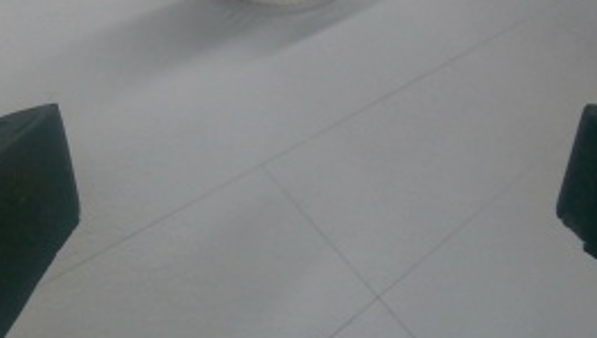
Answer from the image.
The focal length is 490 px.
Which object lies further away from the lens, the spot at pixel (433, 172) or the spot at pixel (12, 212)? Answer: The spot at pixel (433, 172)
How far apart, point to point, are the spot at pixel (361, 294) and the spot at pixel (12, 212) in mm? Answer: 189 mm
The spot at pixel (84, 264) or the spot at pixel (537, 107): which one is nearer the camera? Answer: The spot at pixel (84, 264)
